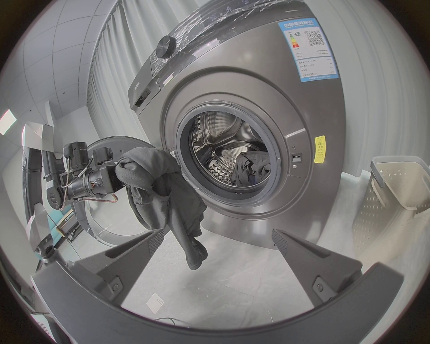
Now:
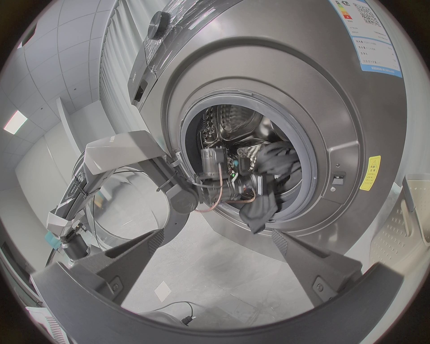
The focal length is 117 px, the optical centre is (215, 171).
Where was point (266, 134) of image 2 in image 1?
[247, 137]
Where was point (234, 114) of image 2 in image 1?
[219, 121]
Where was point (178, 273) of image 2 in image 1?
[172, 273]
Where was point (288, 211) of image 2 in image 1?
[265, 191]
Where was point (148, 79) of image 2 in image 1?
[151, 89]
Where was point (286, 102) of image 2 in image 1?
[253, 108]
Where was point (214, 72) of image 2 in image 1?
[206, 88]
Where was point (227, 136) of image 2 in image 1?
[213, 141]
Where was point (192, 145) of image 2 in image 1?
[185, 145]
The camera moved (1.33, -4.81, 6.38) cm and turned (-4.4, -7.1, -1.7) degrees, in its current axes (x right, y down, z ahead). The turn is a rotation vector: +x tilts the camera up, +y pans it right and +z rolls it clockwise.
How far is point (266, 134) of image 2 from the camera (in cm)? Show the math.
In image 1: (247, 137)
Lens distortion: small
Without the rotation = (247, 137) rotated by (4.4, 7.1, 1.7) degrees = (266, 127)
Parallax in y = 127 - 134 = -7 px, too small to triangulate
Depth ≈ 41.2 cm
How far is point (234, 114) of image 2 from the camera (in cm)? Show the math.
In image 1: (219, 121)
Lens distortion: too large to triangulate
Depth ≈ 46.6 cm
